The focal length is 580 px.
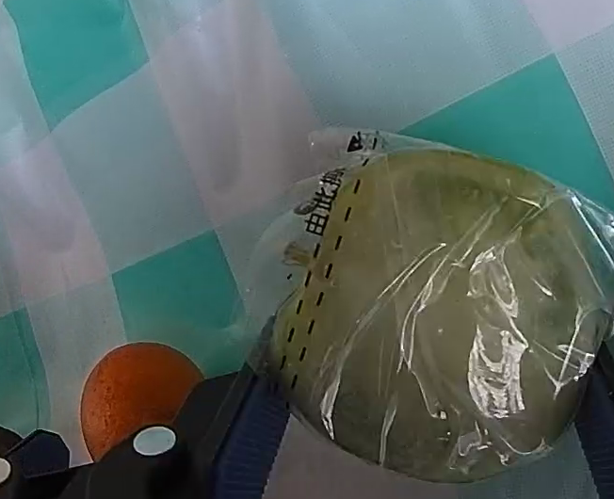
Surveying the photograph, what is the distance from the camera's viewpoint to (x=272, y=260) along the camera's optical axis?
0.11m

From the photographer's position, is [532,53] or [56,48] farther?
[56,48]

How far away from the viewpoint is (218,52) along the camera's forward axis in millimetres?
158

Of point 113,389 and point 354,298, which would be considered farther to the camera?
point 113,389

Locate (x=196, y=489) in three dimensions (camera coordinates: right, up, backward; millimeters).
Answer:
(-17, -35, -78)

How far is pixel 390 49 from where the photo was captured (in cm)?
13.1

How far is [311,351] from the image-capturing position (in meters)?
0.10

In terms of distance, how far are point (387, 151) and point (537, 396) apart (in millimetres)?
54

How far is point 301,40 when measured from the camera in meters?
0.14

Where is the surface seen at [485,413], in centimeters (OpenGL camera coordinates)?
(3.0, -2.9, -9.4)

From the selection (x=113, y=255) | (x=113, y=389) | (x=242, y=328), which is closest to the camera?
(x=113, y=389)

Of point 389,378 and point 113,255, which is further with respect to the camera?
point 113,255

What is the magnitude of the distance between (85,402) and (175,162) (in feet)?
0.26

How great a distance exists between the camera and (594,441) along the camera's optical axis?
3.51 inches

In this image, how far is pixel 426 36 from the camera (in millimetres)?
127

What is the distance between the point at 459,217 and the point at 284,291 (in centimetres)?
3.6

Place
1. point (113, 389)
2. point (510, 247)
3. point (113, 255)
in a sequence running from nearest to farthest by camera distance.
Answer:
point (510, 247), point (113, 389), point (113, 255)

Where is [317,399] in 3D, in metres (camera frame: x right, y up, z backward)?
(0.001, -0.028, -0.104)

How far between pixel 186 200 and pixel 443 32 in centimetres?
9.7

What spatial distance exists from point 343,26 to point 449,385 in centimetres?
8.8

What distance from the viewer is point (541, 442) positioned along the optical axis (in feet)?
0.31

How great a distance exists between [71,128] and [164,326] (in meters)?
0.08

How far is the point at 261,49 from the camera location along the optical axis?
146 millimetres
